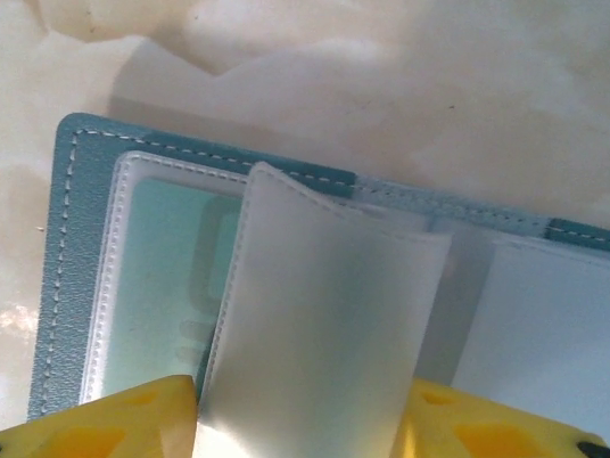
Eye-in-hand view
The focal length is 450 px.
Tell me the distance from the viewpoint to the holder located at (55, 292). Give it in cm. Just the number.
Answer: 9.0
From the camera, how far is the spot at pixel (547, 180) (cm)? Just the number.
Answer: 9.8
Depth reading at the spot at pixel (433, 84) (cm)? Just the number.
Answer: 9.3
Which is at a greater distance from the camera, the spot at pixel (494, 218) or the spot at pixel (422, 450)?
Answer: spot at pixel (494, 218)
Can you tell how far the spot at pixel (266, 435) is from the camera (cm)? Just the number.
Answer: 8.2
